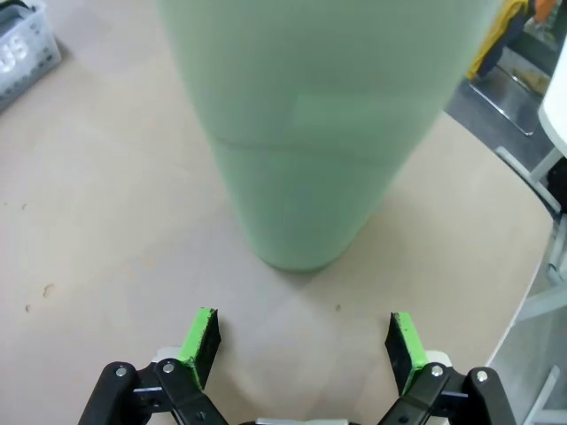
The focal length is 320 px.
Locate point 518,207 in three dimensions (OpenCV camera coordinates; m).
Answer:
(0.185, -0.010, 0.204)

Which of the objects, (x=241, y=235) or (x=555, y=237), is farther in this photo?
(x=555, y=237)

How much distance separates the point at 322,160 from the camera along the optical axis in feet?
0.25

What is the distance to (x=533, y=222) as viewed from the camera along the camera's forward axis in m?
0.20

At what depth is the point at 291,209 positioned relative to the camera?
0.10m

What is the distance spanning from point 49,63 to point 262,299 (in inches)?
13.53

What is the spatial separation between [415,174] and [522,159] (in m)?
1.62

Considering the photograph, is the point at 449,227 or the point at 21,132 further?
the point at 21,132

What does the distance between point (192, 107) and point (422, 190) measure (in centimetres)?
18.1

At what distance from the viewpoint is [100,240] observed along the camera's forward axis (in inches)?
7.15

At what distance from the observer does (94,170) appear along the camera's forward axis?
0.671ft

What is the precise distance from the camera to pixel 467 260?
7.21 inches

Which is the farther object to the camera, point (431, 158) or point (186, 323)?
point (431, 158)

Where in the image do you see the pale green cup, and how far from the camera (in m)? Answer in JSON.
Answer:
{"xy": [301, 150], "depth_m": 0.072}

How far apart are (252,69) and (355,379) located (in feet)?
0.51

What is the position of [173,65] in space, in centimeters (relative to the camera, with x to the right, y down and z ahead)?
(-10.1, -14.1, 25.5)

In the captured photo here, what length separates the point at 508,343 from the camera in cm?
87.6

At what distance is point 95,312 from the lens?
162 millimetres
